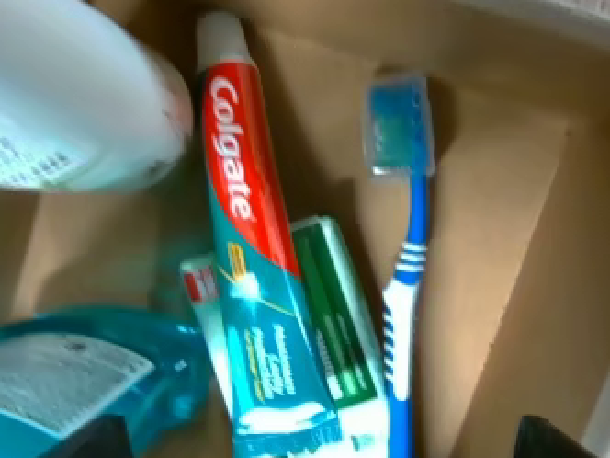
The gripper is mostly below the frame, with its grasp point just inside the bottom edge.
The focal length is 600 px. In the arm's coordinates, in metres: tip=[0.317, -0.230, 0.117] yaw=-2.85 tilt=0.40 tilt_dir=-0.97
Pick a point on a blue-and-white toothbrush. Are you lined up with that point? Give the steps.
Blue-and-white toothbrush: at (399, 137)
Where the gripper would land: (360, 309)
Offset right in the image ≈ 0.012 m
Offset up in the image ≈ 0.058 m
Image right, in the arm's axes = (cos(yaw), sin(yaw)) = (cos(-2.85), sin(-2.85)) = (-0.958, -0.287)
Image up, in the arm's axes = (-sin(yaw), cos(yaw)) = (0.287, -0.958)
Move = offset right · image right + offset up · image up = 0.012 · (-0.958, -0.287) + 0.058 · (0.287, -0.958) = (0.005, -0.059) m
Goal = tip + move = (0.317, -0.230) + (0.005, -0.059) = (0.322, -0.289) m
Length of the move = √(0.005² + (-0.059)²) = 0.059 m
Lined up (within 0.02 m)? 0.059 ≥ 0.02, so no
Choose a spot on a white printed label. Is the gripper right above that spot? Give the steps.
White printed label: at (48, 377)
Where the gripper would land: (360, 309)
Offset right in the image ≈ -0.079 m
Offset up in the image ≈ -0.011 m
Image right, in the arm's axes = (cos(yaw), sin(yaw)) = (cos(-2.85), sin(-2.85)) = (-0.958, -0.287)
Image up, in the arm's axes = (-sin(yaw), cos(yaw)) = (0.287, -0.958)
Move = offset right · image right + offset up · image up = -0.079 · (-0.958, -0.287) + (-0.011) · (0.287, -0.958) = (0.073, 0.033) m
Goal = tip + move = (0.317, -0.230) + (0.073, 0.033) = (0.390, -0.197) m
Length of the move = √(0.073² + 0.033²) = 0.080 m
Lined up (within 0.02 m)? 0.080 ≥ 0.02, so no
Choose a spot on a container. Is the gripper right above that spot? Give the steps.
Container: at (563, 157)
Where the gripper would land: (360, 309)
Offset right in the image ≈ 0.069 m
Offset up in the image ≈ 0.052 m
Image right, in the arm's axes = (cos(yaw), sin(yaw)) = (cos(-2.85), sin(-2.85)) = (-0.958, -0.287)
Image up, in the arm's axes = (-sin(yaw), cos(yaw)) = (0.287, -0.958)
Move = offset right · image right + offset up · image up = 0.069 · (-0.958, -0.287) + 0.052 · (0.287, -0.958) = (-0.051, -0.070) m
Goal = tip + move = (0.317, -0.230) + (-0.051, -0.070) = (0.266, -0.300) m
Length of the move = √((-0.051)² + (-0.070)²) = 0.087 m
Lined up (within 0.02 m)? 0.087 ≥ 0.02, so no
